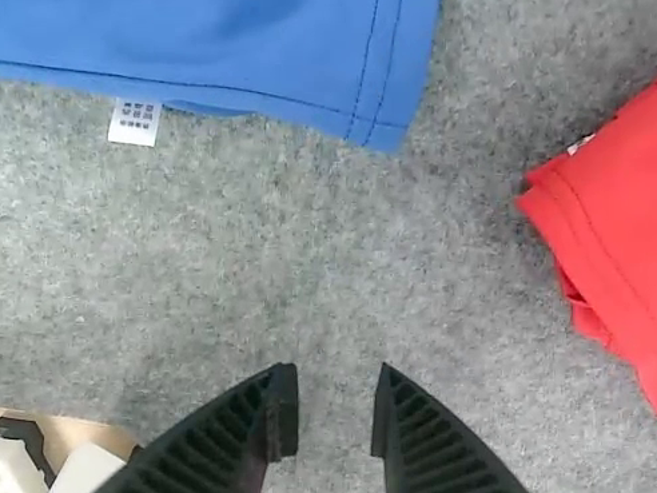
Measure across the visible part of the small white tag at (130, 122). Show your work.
True size ≈ 1.6 cm
Edges: (110, 120), (158, 125)
Apparent size = sqrt((158 - 110)^2 + (125 - 120)^2) = 48 px
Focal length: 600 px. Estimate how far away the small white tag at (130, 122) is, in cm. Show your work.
Distance = focal length * true size / apparent size = 600 * 1.6 / 48 = 20.0 cm
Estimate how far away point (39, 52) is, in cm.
18.3
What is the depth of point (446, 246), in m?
0.22
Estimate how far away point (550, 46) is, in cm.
20.5
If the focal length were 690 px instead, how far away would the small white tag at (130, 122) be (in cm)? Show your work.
Distance = focal length * true size / apparent size = 690 * 1.6 / 48 = 23.0 cm
